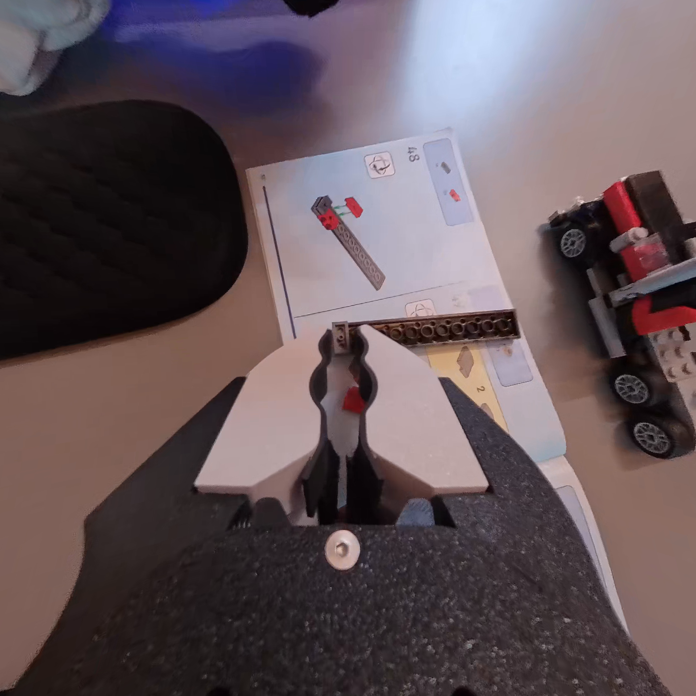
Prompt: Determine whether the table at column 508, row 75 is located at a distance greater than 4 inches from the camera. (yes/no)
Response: yes

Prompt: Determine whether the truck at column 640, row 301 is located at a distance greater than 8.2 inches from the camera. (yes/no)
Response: no

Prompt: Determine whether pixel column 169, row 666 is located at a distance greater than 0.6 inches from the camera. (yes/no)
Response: yes

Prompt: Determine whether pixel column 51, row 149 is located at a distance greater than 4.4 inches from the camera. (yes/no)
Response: yes

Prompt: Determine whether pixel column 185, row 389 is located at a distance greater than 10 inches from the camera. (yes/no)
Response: no

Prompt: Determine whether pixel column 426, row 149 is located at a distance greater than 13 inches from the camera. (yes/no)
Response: no

